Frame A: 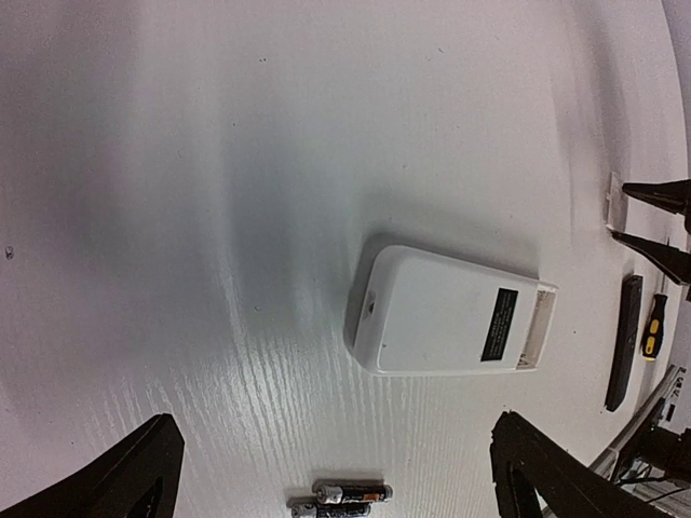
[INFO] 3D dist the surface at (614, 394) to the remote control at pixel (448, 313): 12 inches
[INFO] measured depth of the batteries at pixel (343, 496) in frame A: 6 inches
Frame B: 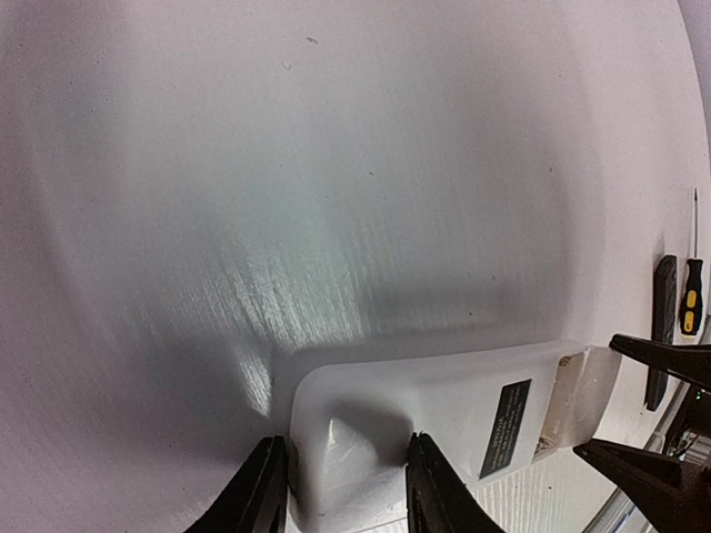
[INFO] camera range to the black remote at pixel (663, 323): 9 inches
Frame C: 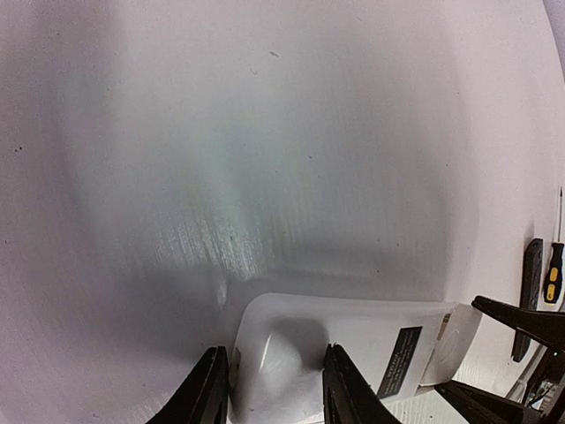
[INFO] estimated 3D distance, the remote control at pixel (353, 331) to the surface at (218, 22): 5 inches
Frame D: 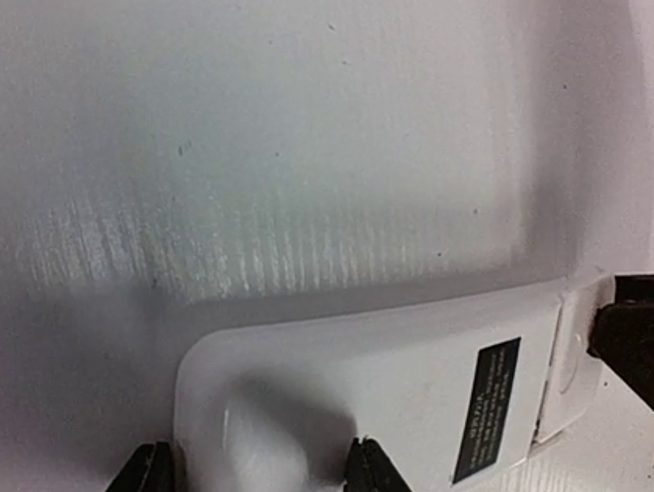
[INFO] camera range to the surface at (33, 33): 3 inches
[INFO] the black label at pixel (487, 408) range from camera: 5 inches
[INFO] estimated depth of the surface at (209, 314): 4 inches
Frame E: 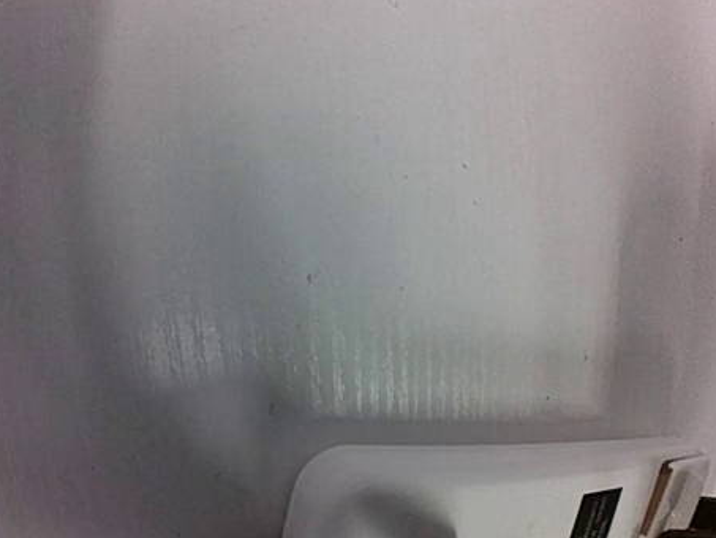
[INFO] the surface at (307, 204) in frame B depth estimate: 4 inches
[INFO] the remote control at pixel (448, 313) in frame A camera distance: 6 inches
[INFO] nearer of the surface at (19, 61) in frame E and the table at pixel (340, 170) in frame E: the surface at (19, 61) in frame E
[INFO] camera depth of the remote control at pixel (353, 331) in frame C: 4 inches
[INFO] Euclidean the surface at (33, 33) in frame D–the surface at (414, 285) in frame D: 4 inches
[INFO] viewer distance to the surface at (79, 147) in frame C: 3 inches
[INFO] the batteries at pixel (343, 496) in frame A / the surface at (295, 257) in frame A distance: 5 inches
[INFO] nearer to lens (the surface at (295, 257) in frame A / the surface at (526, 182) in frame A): the surface at (295, 257) in frame A
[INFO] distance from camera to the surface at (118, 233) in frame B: 3 inches
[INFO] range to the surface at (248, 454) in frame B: 4 inches
